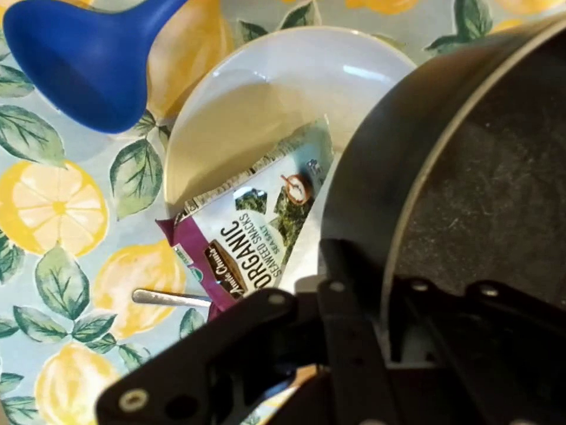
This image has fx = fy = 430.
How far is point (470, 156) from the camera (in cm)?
19.0
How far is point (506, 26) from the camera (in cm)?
33.2
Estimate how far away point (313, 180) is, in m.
0.298
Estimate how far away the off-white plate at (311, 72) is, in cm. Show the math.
Physical span ≈ 17.3 cm
Edges: (169, 142), (405, 56)
Span in pixels = √((405 − 169)² + (142 − 56)²) = 251 px
Depth = focal length × physical span / span in pixels = 430 × 17.3 / 251 = 29.6 cm
